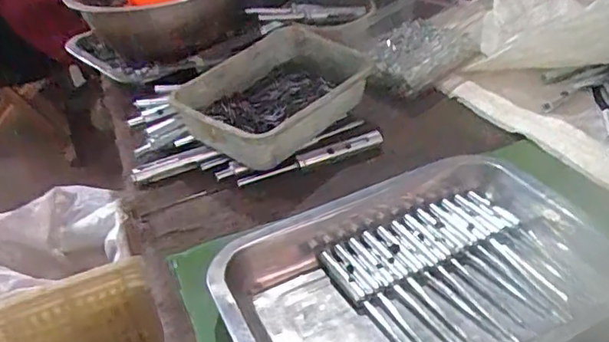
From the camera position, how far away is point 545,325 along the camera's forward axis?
14.21 inches

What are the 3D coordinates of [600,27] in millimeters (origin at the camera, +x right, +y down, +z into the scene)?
(276, -133, 517)

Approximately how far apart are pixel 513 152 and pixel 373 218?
16.3cm

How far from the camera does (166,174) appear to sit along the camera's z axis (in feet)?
1.713

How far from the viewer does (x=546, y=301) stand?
0.376 metres

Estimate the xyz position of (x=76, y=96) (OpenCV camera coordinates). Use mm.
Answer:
(-720, -236, 1748)

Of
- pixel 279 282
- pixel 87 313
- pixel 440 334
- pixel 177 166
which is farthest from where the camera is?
pixel 87 313

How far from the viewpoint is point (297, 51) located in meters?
0.612

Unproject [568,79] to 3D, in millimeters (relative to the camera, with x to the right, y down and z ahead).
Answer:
(284, -98, 595)

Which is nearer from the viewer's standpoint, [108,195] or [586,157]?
[586,157]

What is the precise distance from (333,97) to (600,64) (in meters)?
0.291

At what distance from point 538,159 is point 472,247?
138 mm

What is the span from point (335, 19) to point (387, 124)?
19.0cm

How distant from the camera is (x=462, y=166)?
454mm

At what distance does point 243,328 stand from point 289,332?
0.046 m

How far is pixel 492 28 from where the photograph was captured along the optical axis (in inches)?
26.08

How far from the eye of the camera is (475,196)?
45.5 cm

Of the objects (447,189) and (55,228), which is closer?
(447,189)

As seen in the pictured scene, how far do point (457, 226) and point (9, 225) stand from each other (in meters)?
0.897

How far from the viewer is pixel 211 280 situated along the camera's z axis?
371mm

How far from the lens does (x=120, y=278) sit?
0.835 meters

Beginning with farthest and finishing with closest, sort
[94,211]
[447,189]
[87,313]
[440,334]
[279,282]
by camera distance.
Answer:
[94,211] → [87,313] → [447,189] → [279,282] → [440,334]

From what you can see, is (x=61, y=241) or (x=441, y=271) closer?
(x=441, y=271)
